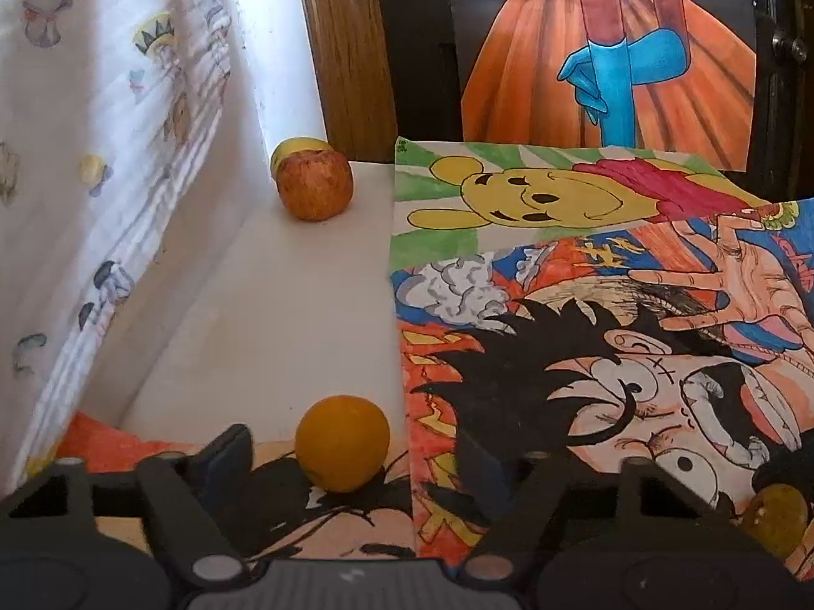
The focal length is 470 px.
With the photo rotated by one half turn, is the painted poster at (604, 23) to the left or right of the small orange fruit at (344, 435)?
Answer: left
If the camera rolled a half turn around its lens axis, which side of the image would the painted poster at (604, 23) be on, right or left?
Answer: left
In a depth map coloured red for near and blue for far, would the painted poster at (604, 23) be redder than the small orange fruit at (344, 435)?
Answer: no
